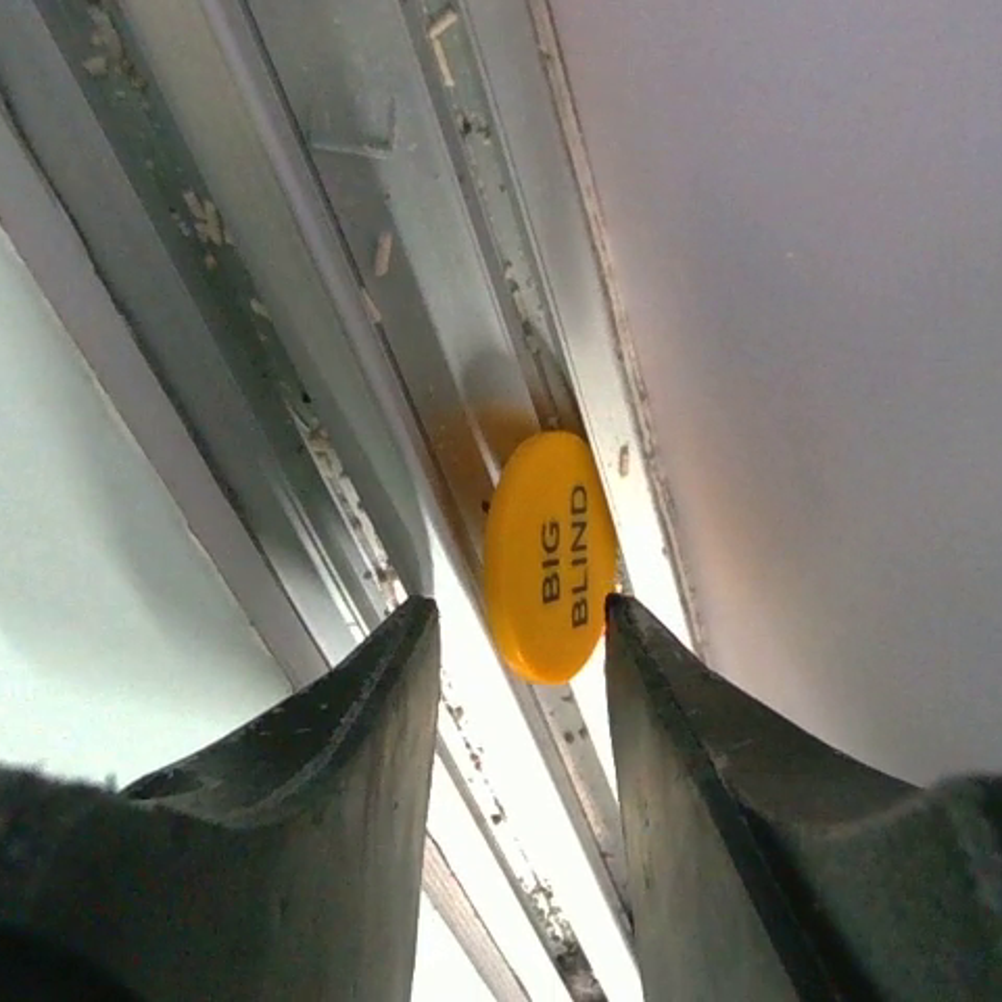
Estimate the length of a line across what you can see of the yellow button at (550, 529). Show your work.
Physical size ~ 4.7 cm
Opposite edges: (550, 433), (550, 683)
Size in the image = 683 - 433 = 250 px
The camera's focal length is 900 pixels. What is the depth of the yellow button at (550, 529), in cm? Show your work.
Depth = focal length * physical size / size in the image = 900 * 4.7 / 250 = 16.9 cm
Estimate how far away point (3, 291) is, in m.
0.094
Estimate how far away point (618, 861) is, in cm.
23.1
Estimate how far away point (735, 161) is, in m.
0.142
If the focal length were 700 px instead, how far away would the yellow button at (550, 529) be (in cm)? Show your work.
Depth = focal length * physical size / size in the image = 700 * 4.7 / 250 = 13.2 cm
